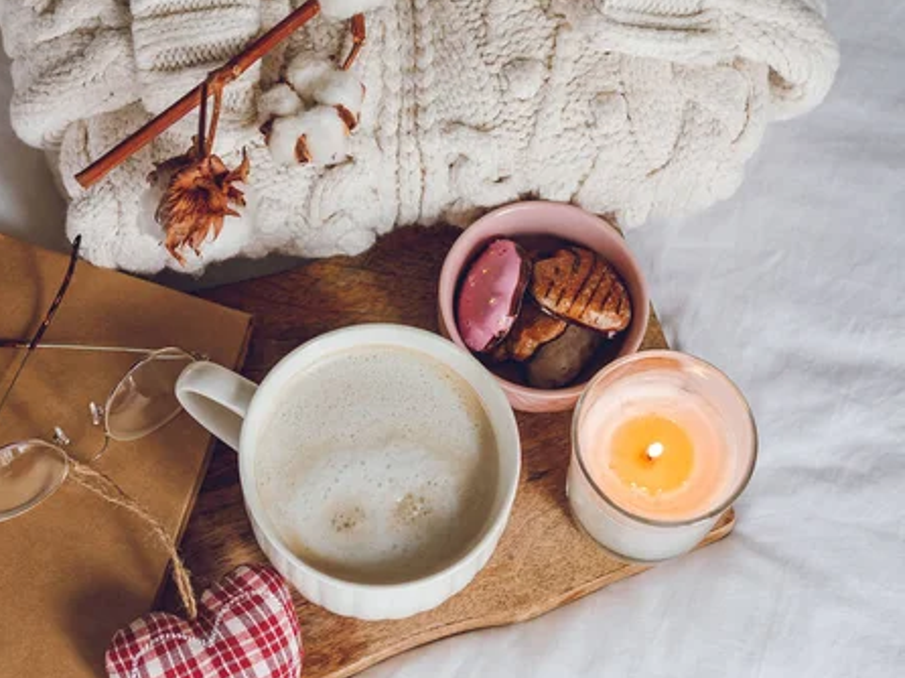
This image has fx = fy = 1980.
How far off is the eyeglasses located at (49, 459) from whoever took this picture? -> Roughly 91.1 centimeters from the viewpoint.
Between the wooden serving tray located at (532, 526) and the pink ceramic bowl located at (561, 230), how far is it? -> Looks like 13.9 centimeters.
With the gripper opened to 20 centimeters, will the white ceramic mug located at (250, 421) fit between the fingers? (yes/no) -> Yes
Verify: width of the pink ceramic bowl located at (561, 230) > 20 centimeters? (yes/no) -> No
